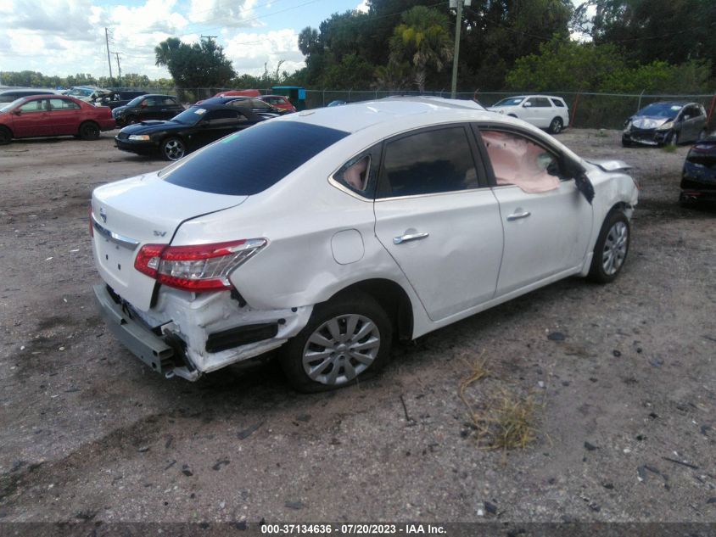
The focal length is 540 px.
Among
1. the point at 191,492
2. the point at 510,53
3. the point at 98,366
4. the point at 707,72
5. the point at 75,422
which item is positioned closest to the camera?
the point at 191,492

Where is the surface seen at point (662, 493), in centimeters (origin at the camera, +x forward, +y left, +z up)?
(256, -144, -106)

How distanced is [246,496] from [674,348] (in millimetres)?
3155

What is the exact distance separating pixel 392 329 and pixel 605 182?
2532 mm

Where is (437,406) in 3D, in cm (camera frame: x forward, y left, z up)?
(323, -47, -83)

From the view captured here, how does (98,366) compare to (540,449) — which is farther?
(98,366)

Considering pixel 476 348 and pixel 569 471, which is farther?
pixel 476 348

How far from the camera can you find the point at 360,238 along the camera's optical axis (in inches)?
120

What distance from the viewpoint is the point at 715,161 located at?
23.4ft

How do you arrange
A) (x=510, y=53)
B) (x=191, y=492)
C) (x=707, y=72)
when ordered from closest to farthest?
(x=191, y=492) < (x=707, y=72) < (x=510, y=53)

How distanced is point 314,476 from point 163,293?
1216 mm

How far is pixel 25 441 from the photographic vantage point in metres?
2.93

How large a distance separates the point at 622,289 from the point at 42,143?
18550 mm

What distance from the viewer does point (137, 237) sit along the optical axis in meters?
2.90

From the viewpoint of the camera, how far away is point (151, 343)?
9.52ft

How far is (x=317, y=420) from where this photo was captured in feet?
10.2

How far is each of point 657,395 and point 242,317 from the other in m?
2.55

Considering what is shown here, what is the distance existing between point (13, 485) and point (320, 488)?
1489mm

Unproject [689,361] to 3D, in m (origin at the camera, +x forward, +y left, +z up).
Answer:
(3.71, -2.27, -0.64)

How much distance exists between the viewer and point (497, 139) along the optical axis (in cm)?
395

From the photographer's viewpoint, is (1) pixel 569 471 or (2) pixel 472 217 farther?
(2) pixel 472 217

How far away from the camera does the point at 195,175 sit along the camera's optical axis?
11.3 feet

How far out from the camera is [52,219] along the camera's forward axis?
25.3 feet
